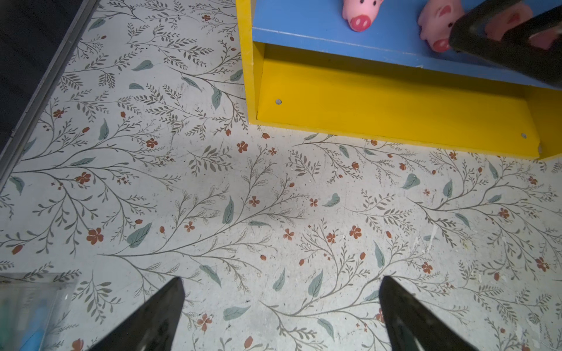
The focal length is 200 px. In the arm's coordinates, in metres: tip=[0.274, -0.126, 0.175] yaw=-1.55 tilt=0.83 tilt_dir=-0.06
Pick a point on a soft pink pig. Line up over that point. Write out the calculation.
Soft pink pig: at (512, 15)
Where the gripper would land: (267, 268)
Offset right in the image ≈ 0.209 m
Offset up in the image ≈ 0.200 m
Image right, in the arm's axes = (cos(yaw), sin(yaw)) = (cos(-1.55), sin(-1.55)) = (0.021, -1.000)
Image up, in the arm's axes = (-sin(yaw), cos(yaw)) = (1.000, 0.021)
Move = offset right · image right + offset up · image up = 0.209 · (0.021, -1.000) + 0.200 · (1.000, 0.021) = (0.204, -0.205) m
Target = tip + move = (0.274, -0.126) + (0.204, -0.205) = (0.478, -0.331) m
Distance to move = √(0.204² + (-0.205)²) = 0.289 m
Lined up already (within 0.02 m)? 0.289 ≥ 0.02, so no
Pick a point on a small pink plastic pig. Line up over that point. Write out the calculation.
Small pink plastic pig: at (360, 12)
Where the gripper would land: (267, 268)
Offset right in the image ≈ 0.071 m
Offset up in the image ≈ 0.196 m
Image right, in the arm's axes = (cos(yaw), sin(yaw)) = (cos(-1.55), sin(-1.55)) = (0.021, -1.000)
Image up, in the arm's axes = (-sin(yaw), cos(yaw)) = (1.000, 0.021)
Move = offset right · image right + offset up · image up = 0.071 · (0.021, -1.000) + 0.196 · (1.000, 0.021) = (0.197, -0.067) m
Target = tip + move = (0.274, -0.126) + (0.197, -0.067) = (0.471, -0.193) m
Distance to move = √(0.197² + (-0.067)²) = 0.208 m
Lined up already (within 0.02 m)? 0.208 ≥ 0.02, so no
